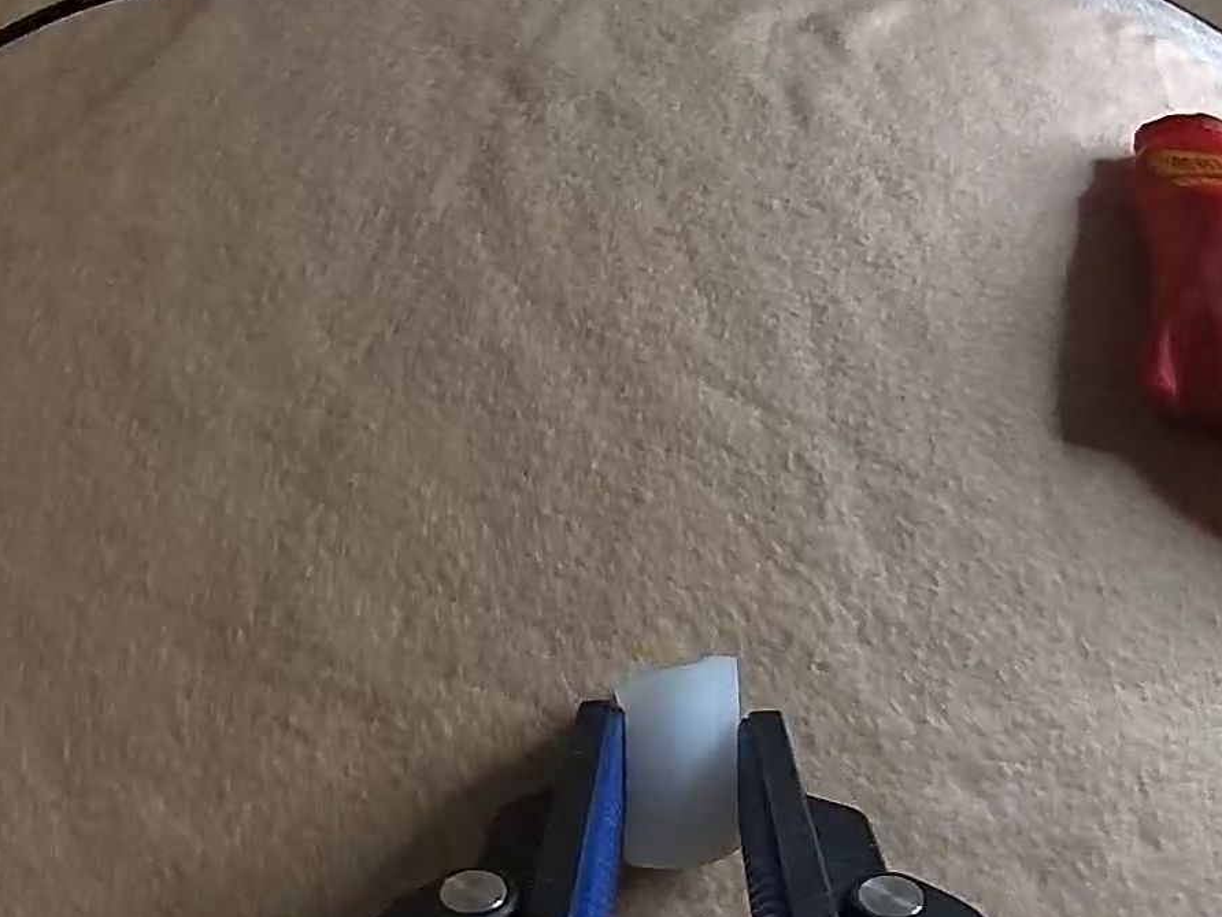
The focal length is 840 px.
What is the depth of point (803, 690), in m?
0.140
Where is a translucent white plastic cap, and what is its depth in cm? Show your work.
Location: (677, 768)
Opposite edges: (677, 665), (686, 869)
Size in pixels = √((686 − 677)² + (869 − 665)²) = 204 px
Physical size ≈ 3.2 cm
Depth = focal length × physical size ÷ size in pixels = 840 × 3.2 ÷ 204 = 13.2 cm
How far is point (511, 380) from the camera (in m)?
0.153
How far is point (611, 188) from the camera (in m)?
0.175
